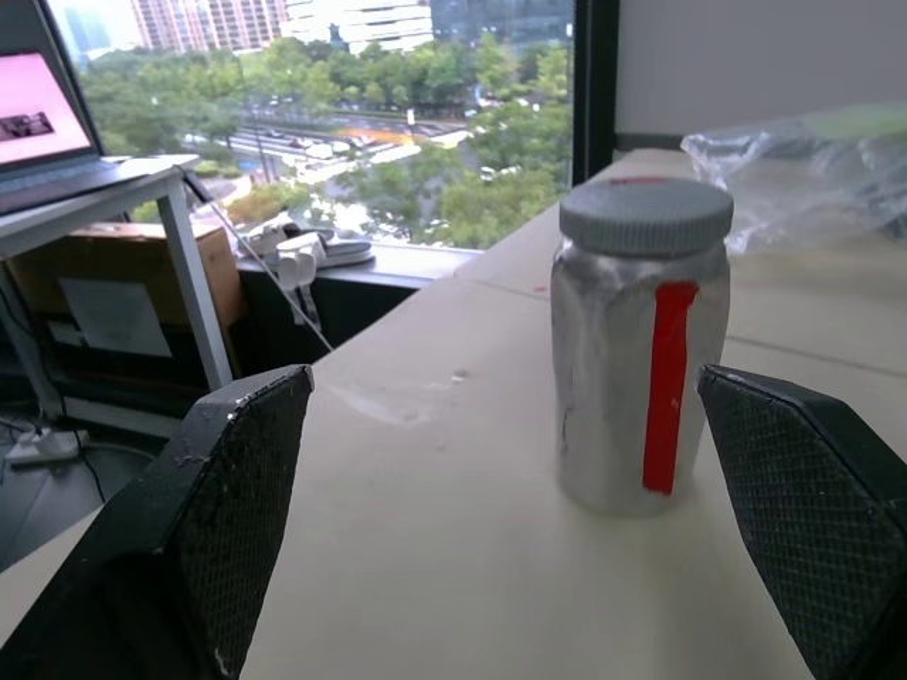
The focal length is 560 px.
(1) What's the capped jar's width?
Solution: 0.05 metres
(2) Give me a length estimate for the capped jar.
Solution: 0.11 metres
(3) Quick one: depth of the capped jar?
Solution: 0.15 metres
